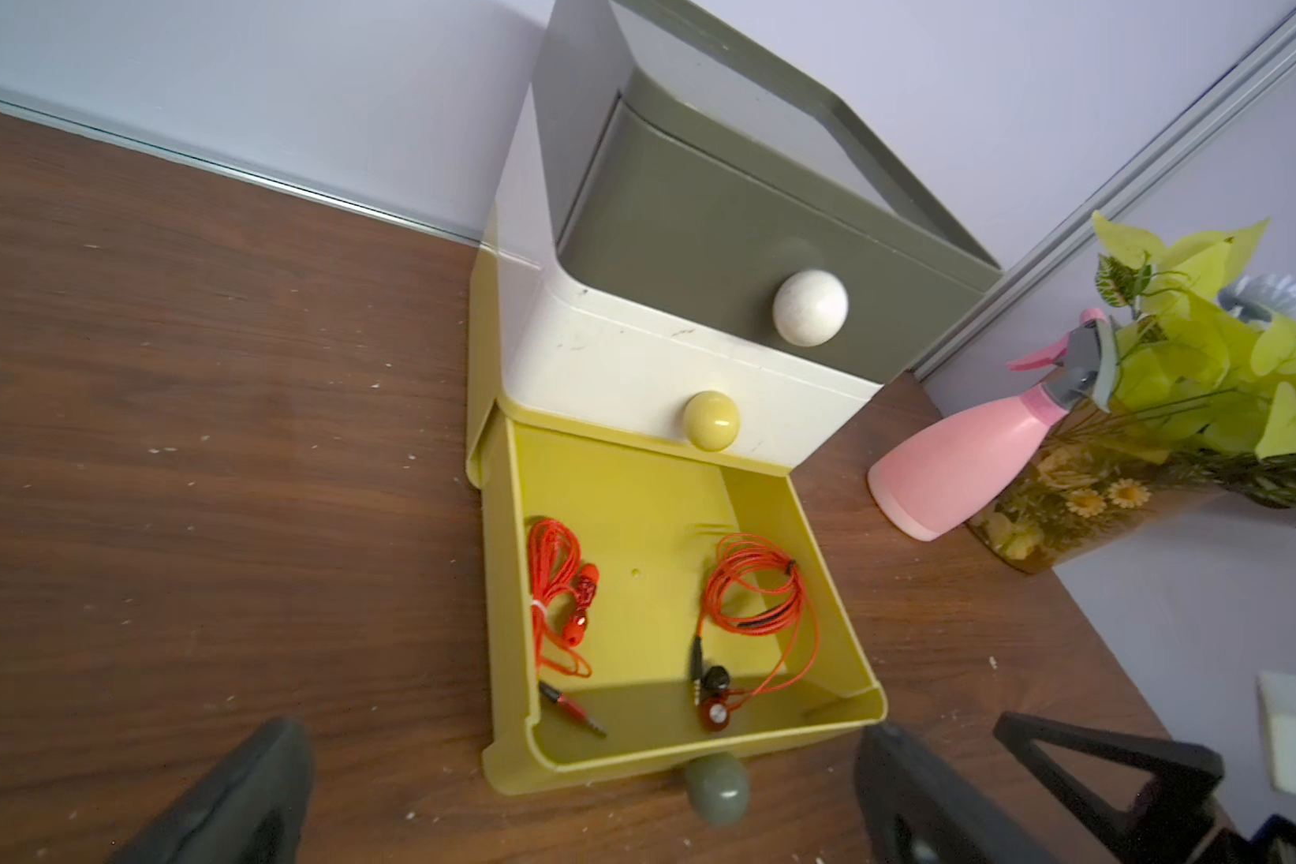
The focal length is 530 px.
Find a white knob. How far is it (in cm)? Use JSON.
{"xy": [812, 293], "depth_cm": 21.4}
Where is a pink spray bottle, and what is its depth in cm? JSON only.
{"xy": [939, 477], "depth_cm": 46.5}
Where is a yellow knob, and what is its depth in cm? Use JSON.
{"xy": [713, 421], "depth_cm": 26.4}
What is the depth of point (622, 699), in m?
0.271
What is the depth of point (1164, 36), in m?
0.488
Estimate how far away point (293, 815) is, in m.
0.088
